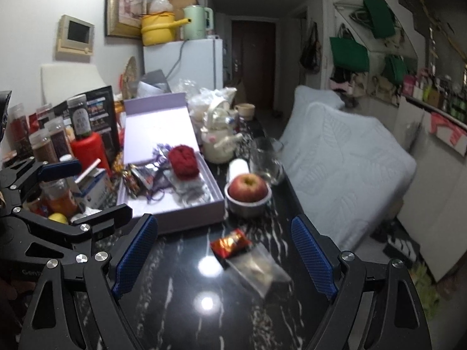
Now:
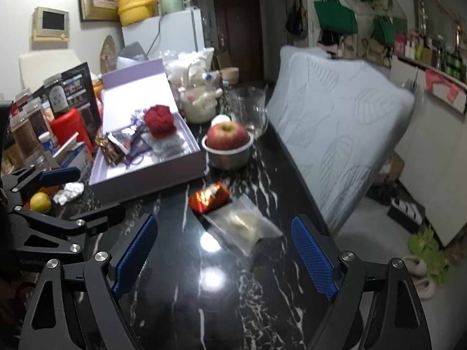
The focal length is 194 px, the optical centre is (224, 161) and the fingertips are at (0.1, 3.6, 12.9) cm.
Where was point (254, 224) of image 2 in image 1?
[268, 270]
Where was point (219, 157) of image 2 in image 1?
[240, 207]
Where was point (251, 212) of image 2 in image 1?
[266, 259]
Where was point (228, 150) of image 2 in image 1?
[249, 202]
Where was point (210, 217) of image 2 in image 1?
[231, 262]
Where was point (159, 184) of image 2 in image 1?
[181, 225]
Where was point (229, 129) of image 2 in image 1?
[251, 182]
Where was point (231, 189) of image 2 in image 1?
[248, 235]
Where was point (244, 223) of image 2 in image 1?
[260, 269]
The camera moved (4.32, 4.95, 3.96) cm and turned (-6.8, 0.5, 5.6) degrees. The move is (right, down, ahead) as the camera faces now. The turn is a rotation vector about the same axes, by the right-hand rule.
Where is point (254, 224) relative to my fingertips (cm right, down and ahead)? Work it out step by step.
Same point in image 1: (268, 270)
Lens distortion: too large to triangulate
Estimated depth ≈ 25.5 cm
Right of the camera ≈ 4.1 cm
Down from the camera ≈ 8.6 cm
Offset = (right, down, depth) - fingertips = (4.1, 8.6, 25.5) - (0.1, 3.6, 12.9) = (4.0, 5.0, 12.6) cm
Would the fingertips close on that exact spot? no
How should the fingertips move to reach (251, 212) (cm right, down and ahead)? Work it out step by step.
Same point in image 1: (266, 259)
Lens distortion: too large to triangulate
Estimated depth ≈ 27.0 cm
Right of the camera ≈ 3.9 cm
Down from the camera ≈ 7.3 cm
Offset = (right, down, depth) - fingertips = (3.9, 7.3, 27.0) - (0.1, 3.6, 12.9) = (3.8, 3.7, 14.1) cm
Would the fingertips close on that exact spot? no
